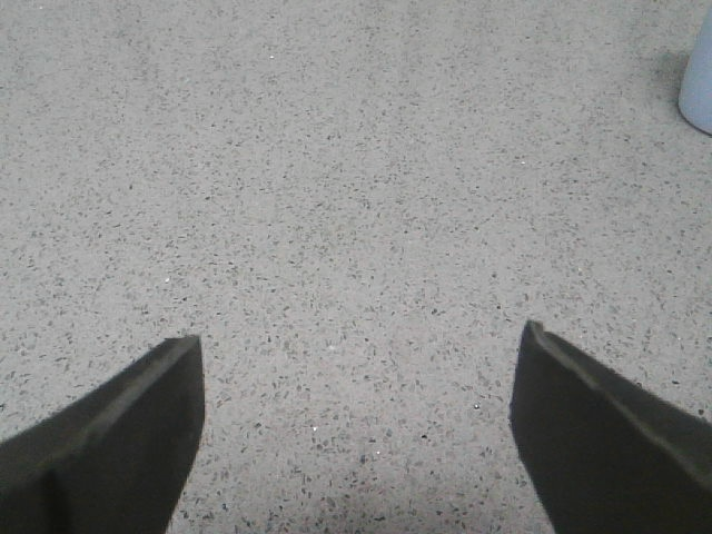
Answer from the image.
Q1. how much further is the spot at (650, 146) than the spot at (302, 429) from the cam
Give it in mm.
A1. It's 110 mm farther away.

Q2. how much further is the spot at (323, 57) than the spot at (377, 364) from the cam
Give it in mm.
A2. It's 148 mm farther away.

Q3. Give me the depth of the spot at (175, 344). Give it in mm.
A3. Roughly 105 mm from the viewpoint.

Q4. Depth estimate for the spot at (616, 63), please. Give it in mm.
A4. 409 mm from the camera.

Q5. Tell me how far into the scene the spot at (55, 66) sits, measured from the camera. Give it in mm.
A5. Depth: 407 mm.

